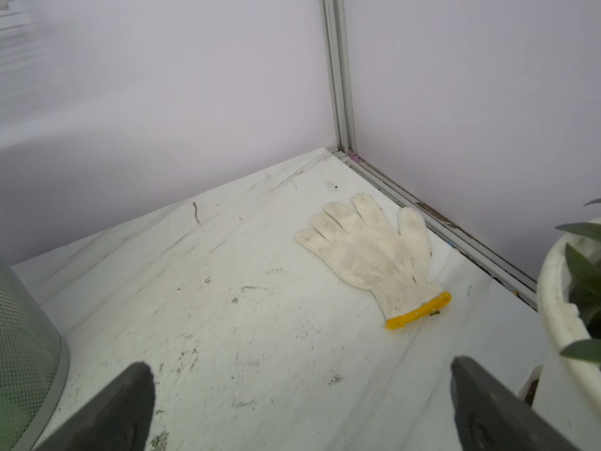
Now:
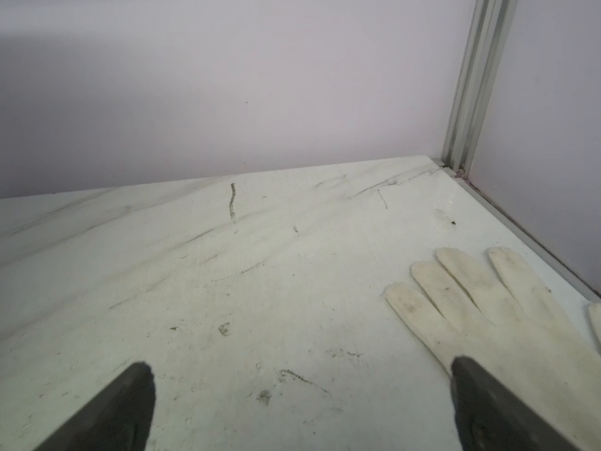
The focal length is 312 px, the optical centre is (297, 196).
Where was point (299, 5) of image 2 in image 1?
[208, 74]
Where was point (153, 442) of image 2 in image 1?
[182, 334]
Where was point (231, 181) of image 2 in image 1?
[192, 201]
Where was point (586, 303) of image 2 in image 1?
[399, 209]
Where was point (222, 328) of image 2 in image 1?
[206, 280]
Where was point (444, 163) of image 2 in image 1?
[338, 148]
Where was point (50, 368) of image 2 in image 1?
[115, 327]
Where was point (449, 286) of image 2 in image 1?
[328, 222]
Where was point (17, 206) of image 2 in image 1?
[44, 259]
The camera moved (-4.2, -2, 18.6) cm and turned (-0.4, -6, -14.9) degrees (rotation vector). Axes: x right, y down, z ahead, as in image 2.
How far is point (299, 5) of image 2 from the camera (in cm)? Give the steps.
Same point in image 1: (208, 74)
Lens distortion: small, but non-square pixels can throw off triangulation
Estimated depth: about 35.5 cm
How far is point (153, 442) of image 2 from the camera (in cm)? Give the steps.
Same point in image 1: (182, 334)
Lens distortion: small, but non-square pixels can throw off triangulation
Estimated depth: about 17.3 cm
